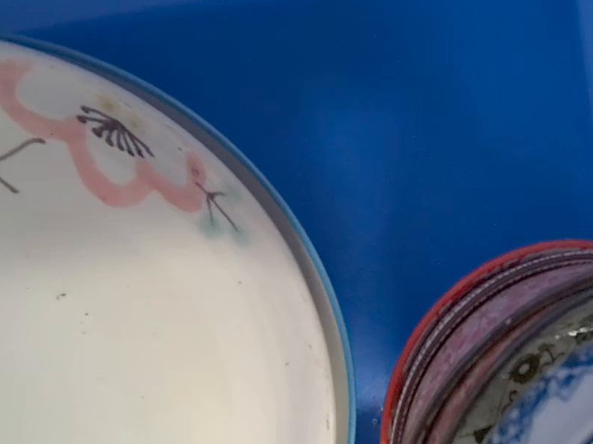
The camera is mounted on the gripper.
farthest of point column 185, row 196 and point column 458, row 70 ... point column 458, row 70
depth reading for point column 195, row 302 ... 0.168 meters
point column 33, row 221 depth (from camera) ... 0.174 meters
lens-to-point column 209, row 433 distance ... 0.170 meters
point column 510, row 18 camera range ... 0.191 meters
estimated depth of point column 278, row 69 ... 0.198 meters
point column 195, row 302 to point column 209, row 433 straight line ... 0.041 meters
